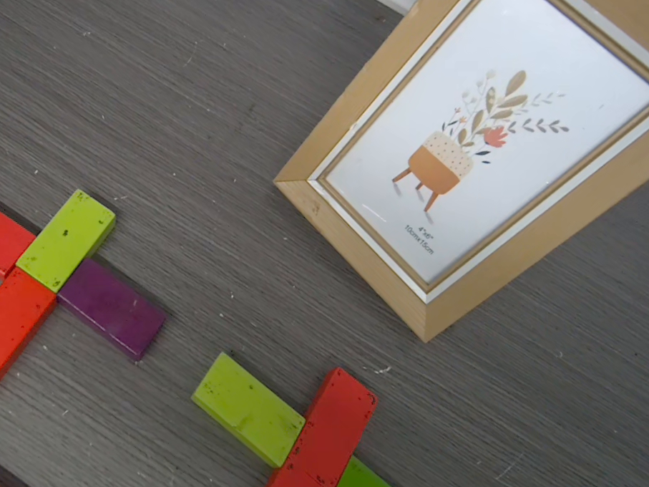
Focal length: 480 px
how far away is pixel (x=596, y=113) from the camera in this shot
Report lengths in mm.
About 281 mm.
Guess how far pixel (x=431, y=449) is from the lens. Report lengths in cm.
About 31.4 cm.
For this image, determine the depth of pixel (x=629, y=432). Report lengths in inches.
About 14.9 in.
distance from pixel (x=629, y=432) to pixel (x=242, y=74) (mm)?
About 356 mm.
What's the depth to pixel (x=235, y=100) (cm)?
About 37.2 cm.
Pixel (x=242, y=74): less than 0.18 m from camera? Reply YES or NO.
NO.
